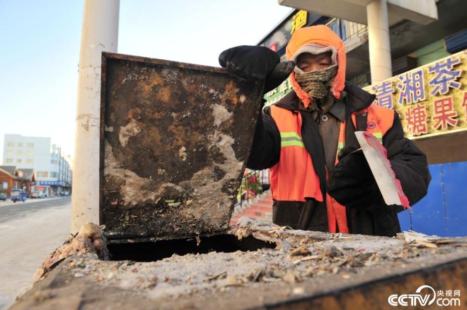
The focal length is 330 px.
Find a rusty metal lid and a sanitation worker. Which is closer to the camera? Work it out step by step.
Rusty metal lid: pixel (171, 146), depth ≈ 93.0 cm
Sanitation worker: pixel (324, 139), depth ≈ 122.7 cm
Comparison: 93.0 < 122.7
Closer: rusty metal lid
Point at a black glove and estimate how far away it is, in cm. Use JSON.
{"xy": [256, 64], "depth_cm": 87.9}
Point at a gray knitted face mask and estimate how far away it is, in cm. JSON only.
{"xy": [317, 81], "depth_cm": 120.9}
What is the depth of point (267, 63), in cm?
88.8
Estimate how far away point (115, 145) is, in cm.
88.6
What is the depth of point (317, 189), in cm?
114.0
